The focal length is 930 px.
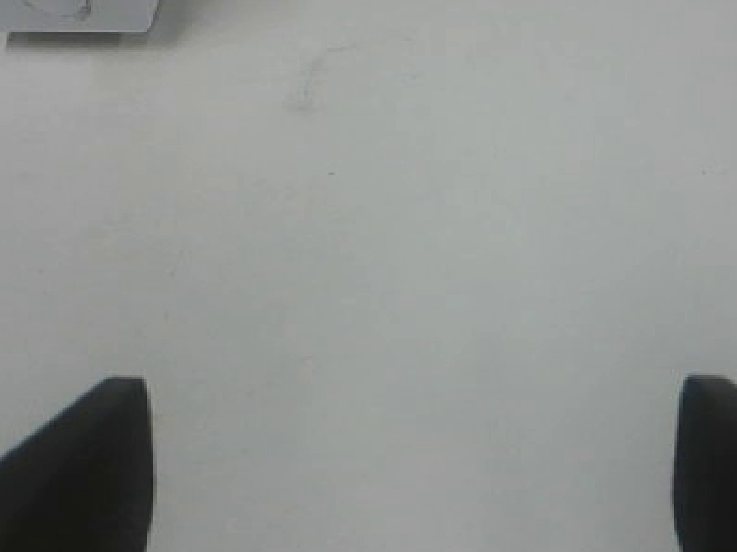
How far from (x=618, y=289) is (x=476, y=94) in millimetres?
144

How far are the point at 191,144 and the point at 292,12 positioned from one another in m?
0.117

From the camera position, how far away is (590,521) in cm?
36.5

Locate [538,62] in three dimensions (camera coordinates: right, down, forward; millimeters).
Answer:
(97, -122, 520)

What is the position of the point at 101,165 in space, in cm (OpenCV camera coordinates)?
(-13.5, -5.7, 47.8)

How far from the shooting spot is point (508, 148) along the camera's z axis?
481 mm

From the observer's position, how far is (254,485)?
14.86 inches

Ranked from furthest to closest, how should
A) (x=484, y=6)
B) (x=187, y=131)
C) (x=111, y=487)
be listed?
(x=484, y=6) > (x=187, y=131) > (x=111, y=487)

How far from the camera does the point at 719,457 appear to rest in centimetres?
10.7

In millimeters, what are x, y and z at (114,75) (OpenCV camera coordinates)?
(-140, -111, 516)

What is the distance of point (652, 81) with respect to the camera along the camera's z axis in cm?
51.0

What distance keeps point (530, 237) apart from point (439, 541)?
154mm

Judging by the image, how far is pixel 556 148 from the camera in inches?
18.92

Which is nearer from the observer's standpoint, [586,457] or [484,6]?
[586,457]

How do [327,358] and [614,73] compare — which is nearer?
[327,358]

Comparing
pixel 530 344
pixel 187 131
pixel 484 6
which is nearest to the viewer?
pixel 530 344

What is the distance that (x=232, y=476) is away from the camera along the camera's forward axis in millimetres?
380

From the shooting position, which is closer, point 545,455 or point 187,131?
point 545,455

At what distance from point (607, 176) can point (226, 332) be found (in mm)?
205

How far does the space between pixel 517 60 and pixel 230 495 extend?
0.945 feet

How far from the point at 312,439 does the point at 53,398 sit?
110 millimetres

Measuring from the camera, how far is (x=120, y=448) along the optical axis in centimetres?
10.8

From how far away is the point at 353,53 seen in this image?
0.525 m
